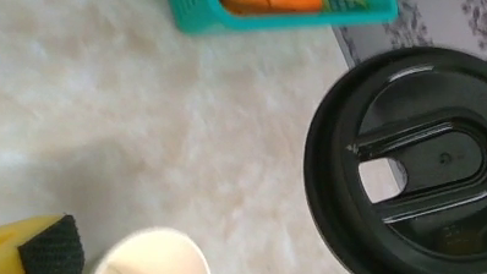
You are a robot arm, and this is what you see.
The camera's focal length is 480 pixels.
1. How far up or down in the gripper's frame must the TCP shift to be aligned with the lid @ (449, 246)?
down by 3.8 cm
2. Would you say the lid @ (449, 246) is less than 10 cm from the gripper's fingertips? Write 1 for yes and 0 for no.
1
